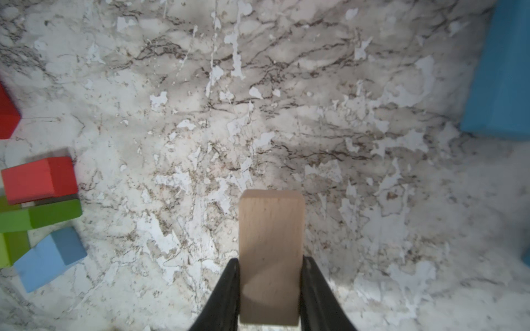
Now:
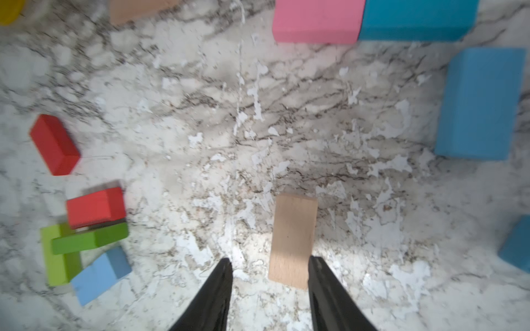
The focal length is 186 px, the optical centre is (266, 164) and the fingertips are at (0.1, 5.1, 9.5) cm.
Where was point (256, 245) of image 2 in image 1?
[230, 233]
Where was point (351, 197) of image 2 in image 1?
[348, 181]
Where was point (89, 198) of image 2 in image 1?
[27, 168]
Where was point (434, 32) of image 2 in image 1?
out of view
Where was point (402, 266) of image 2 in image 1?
[403, 266]
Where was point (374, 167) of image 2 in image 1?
[380, 144]
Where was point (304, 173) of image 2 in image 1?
[291, 149]
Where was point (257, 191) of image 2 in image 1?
[234, 168]
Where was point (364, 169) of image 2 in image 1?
[367, 146]
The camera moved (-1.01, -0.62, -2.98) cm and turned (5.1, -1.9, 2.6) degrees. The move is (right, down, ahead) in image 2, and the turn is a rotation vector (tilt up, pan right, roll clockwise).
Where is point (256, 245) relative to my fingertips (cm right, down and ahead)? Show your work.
Match in image 1: (230, 233)
Lens distortion: small
Without the rotation = (230, 233) rotated by (-5.1, 1.9, -2.6) degrees = (239, 254)
Disparity in x = 239 - 256 = -17 px
Pixels from centre = 239 - 266 = -27 px
Depth = (focal length × move right - pixels from centre × move ahead) / disparity = (186 × (-1.01) - (-27) × (-2.98)) / (-17) = (-187.86 - 80.46) / (-17) = -268.32 / (-17) = 15.8 cm
Right of the camera ≈ -0.8 cm
Down from the camera ≈ 6.4 cm
Offset = (right, down, depth) - fingertips = (-0.8, 6.4, 15.8) - (0.1, 5.1, 9.5) = (-0.9, 1.3, 6.3) cm
Between the fingers? no
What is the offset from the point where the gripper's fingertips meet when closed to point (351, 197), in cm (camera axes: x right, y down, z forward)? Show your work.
Match in image 1: (348, 181)
Lens distortion: small
Without the rotation = (348, 181) rotated by (-5.1, 1.9, -2.6) degrees = (358, 194)
Disparity in x = 358 - 351 = 7 px, too small to triangulate
Estimated depth ≈ 13.5 cm
Right of the camera ≈ 6.2 cm
Down from the camera ≈ 2.2 cm
Offset = (right, down, depth) - fingertips = (6.2, 2.2, 13.5) - (0.1, 5.1, 9.5) = (6.1, -2.9, 4.0) cm
Between the fingers? no
